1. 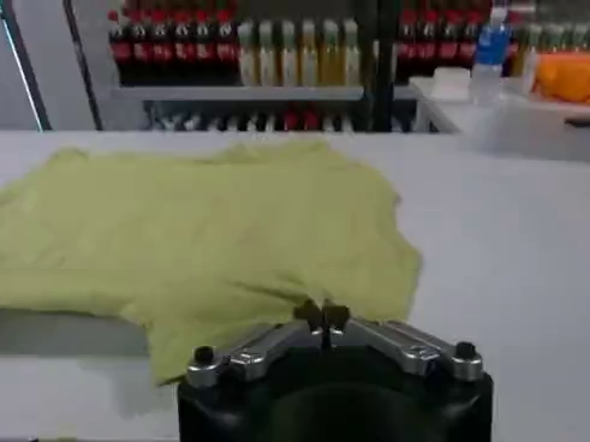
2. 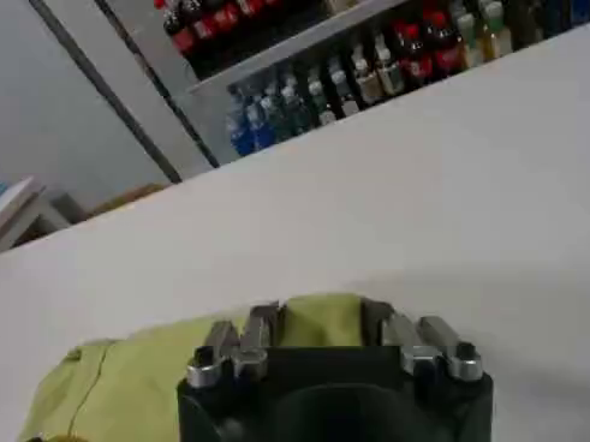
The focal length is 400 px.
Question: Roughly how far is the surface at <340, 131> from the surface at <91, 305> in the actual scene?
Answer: ~32.0 centimeters

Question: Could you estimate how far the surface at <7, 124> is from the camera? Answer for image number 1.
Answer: ~209.9 centimeters

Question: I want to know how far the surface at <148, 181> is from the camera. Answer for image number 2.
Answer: ~216.8 centimeters

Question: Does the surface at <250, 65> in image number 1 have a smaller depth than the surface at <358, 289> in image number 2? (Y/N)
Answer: N

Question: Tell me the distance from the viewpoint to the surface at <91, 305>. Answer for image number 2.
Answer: ~42.0 centimeters

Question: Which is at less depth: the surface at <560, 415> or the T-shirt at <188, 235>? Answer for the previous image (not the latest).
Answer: the surface at <560, 415>

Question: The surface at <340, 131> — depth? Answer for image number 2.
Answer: ~43.1 centimeters

